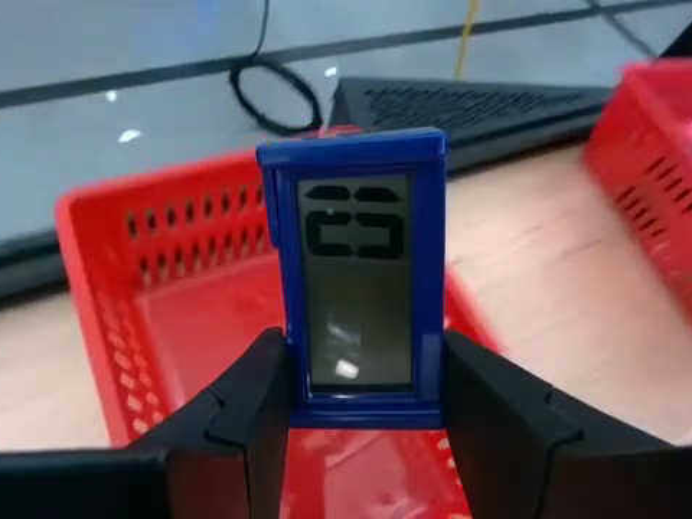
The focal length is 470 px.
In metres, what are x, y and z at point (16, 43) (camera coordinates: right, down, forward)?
(-0.996, -0.653, 1.345)

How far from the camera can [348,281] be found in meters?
0.09

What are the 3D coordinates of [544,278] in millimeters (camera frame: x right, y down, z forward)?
(102, 10, 247)

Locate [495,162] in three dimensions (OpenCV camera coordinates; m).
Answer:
(0.088, -0.058, 0.284)

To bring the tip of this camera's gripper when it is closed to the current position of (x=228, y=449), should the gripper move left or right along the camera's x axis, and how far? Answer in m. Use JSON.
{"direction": "left", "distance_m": 0.018}

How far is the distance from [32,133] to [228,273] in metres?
1.34

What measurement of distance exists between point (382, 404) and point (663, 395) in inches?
7.75

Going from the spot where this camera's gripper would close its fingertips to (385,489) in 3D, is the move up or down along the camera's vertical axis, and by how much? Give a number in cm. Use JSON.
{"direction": "down", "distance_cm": 6.6}

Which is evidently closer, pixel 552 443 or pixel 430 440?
pixel 552 443

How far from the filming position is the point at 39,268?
17.2 centimetres

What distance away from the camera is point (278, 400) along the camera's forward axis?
79 mm

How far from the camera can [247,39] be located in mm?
1572

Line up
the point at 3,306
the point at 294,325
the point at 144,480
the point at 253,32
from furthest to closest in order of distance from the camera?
the point at 253,32 → the point at 3,306 → the point at 294,325 → the point at 144,480

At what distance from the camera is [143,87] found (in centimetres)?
138.2

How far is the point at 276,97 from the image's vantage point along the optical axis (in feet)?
4.53

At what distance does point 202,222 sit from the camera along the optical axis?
0.18 m

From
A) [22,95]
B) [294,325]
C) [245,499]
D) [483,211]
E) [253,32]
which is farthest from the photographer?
[253,32]

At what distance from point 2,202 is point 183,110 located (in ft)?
1.80

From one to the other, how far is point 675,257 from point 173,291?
255 mm

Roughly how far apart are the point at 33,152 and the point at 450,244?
132.4 cm

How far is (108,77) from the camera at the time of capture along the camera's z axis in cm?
135.5

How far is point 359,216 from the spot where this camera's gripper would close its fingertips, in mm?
37

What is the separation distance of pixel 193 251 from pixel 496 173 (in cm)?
18.2

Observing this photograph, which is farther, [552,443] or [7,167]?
[7,167]

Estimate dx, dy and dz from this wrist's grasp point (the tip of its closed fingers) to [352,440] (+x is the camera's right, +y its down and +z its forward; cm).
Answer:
(-0.1, 5.0, 7.2)

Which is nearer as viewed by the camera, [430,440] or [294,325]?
[294,325]

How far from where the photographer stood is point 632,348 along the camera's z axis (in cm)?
23.7
